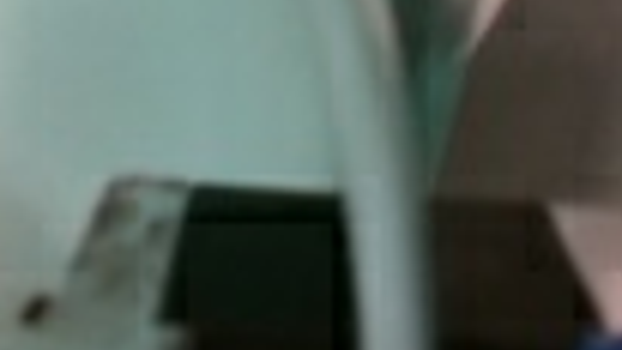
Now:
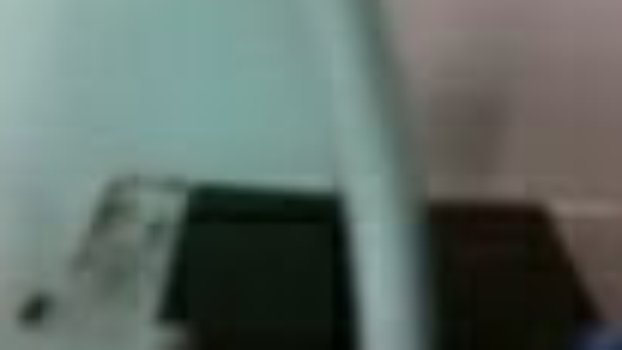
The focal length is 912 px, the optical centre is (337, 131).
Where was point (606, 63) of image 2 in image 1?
out of view
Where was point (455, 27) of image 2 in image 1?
out of view
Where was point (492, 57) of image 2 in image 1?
out of view
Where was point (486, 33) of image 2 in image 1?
out of view
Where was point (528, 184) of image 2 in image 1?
out of view
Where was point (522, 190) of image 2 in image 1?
out of view
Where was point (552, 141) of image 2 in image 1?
out of view
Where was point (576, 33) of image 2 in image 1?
out of view
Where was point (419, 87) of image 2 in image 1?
out of view
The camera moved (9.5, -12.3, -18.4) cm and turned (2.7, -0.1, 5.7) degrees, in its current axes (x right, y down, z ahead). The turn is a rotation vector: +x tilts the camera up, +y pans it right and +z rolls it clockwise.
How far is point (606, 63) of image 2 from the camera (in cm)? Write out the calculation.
Match in image 1: out of view, so can't triangulate
Estimated depth: about 29.0 cm
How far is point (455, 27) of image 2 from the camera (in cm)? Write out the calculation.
Match in image 1: out of view, so can't triangulate
Estimated depth: about 30.5 cm
